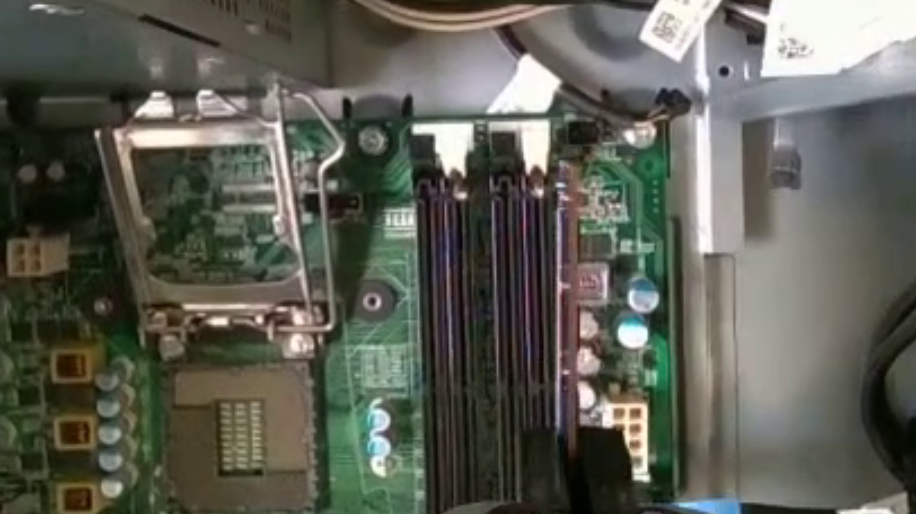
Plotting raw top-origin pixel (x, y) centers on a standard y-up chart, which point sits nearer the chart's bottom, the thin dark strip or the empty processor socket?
the thin dark strip
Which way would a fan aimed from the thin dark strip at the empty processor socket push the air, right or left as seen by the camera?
left
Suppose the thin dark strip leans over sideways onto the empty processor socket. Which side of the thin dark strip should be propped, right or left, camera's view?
left
